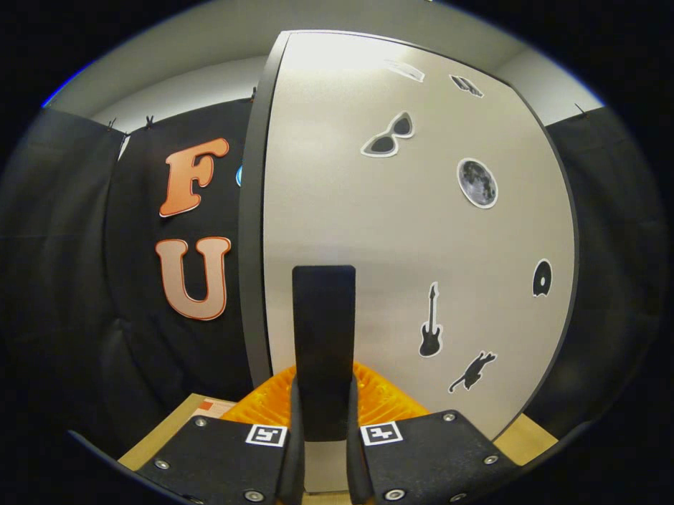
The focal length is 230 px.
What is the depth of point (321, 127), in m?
0.14
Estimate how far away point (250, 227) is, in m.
0.14
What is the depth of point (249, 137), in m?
0.14
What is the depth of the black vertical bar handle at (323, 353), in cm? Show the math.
Real span ≈ 2.9 cm
Endpoints: (295, 353), (353, 353)
Span in pixels = 353 - 295 = 58 px
Depth = focal length × real span / span in pixels = 230 × 2.9 / 58 = 11.5 cm
